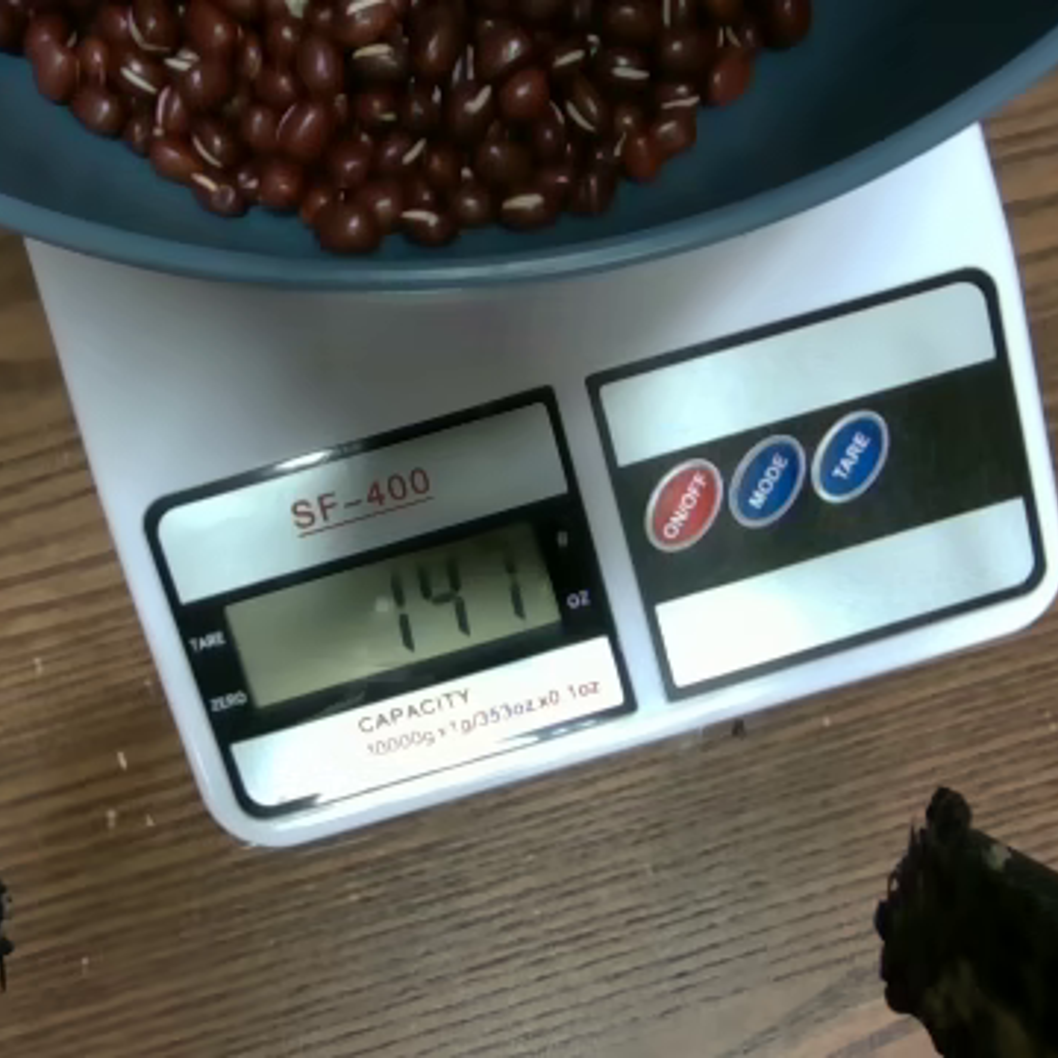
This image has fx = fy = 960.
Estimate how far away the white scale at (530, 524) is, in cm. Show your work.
Actual size ≈ 15.1 cm
Opposite edges: (121, 554), (1024, 328)
Size in the image = √((1024 - 121)² + (554 - 328)²) = 931 px
Distance = focal length · actual size / size in the image = 960 · 15.1 / 931 = 15.6 cm
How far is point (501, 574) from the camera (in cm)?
15.6
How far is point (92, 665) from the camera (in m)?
0.172
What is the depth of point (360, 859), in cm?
17.5
